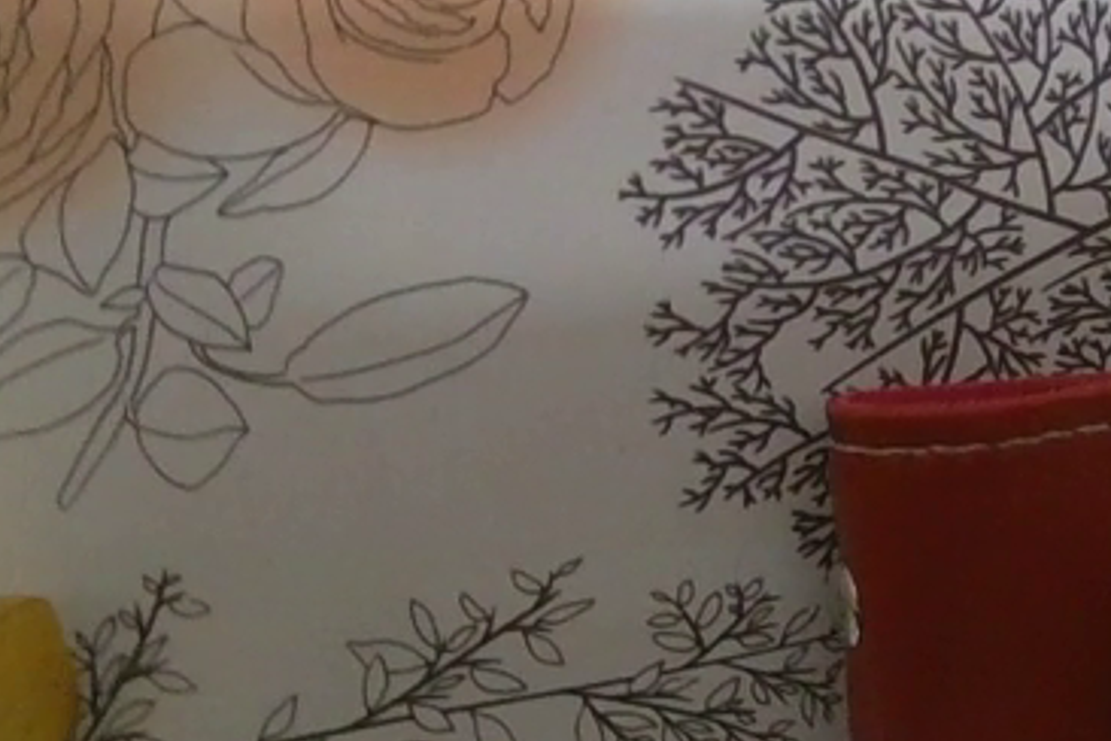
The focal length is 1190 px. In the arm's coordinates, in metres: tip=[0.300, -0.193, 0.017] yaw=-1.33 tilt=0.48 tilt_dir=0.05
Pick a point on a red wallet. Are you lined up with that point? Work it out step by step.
Red wallet: at (1024, 520)
Where the gripper would land: (648, 620)
Gap right in the image: about 0.027 m
Gap up in the image: about 0.010 m
Image right, in the arm's axes = (cos(yaw), sin(yaw)) = (cos(-1.33), sin(-1.33)) = (0.238, -0.971)
Image up, in the arm's axes = (-sin(yaw), cos(yaw)) = (0.971, 0.238)
Move = gap right * image right + gap up * image up = 0.027 * (0.238, -0.971) + 0.010 * (0.971, 0.238) = (0.016, -0.024) m
New position = tip + move = (0.300, -0.193) + (0.016, -0.024) = (0.316, -0.217) m
Distance to move = sqrt(0.016^2 + (-0.024)^2) = 0.029 m
Lined up (within 0.02 m)? 0.029 >= 0.02, so no
